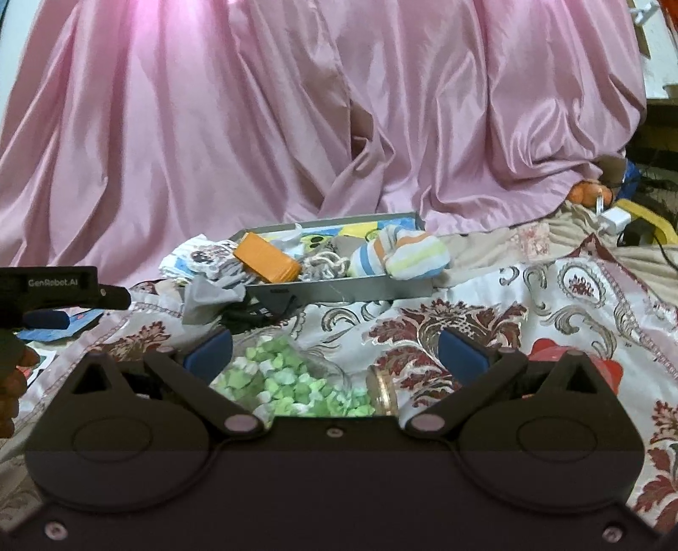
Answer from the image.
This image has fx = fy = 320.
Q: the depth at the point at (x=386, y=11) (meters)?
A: about 0.54m
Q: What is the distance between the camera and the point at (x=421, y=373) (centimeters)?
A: about 26cm
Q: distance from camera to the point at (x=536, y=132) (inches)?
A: about 21in
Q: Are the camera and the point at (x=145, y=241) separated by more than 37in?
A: no
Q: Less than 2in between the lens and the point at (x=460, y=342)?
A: no
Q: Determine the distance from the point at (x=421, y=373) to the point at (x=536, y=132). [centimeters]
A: about 57cm
